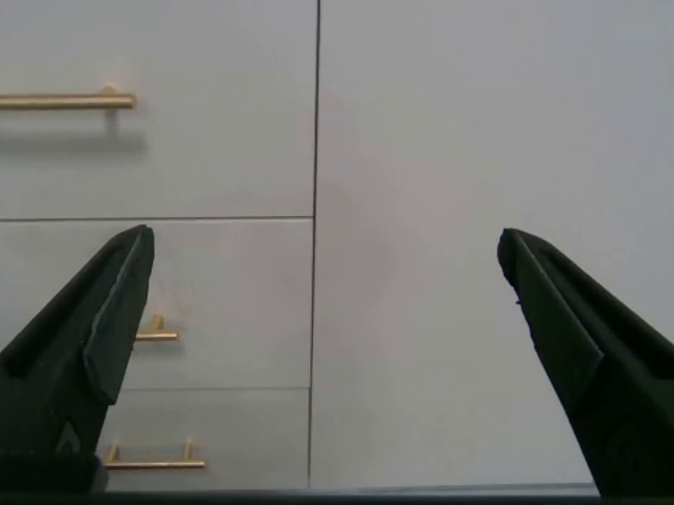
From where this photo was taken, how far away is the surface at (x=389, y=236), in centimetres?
approximately 43.0 cm

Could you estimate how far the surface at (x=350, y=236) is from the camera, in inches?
approximately 16.7 in

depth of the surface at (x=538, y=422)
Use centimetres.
approximately 62.9 cm

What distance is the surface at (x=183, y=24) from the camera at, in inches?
approximately 12.0 in

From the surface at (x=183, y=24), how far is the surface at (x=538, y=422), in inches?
approximately 24.6 in

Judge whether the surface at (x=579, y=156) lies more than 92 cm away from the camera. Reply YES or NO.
NO

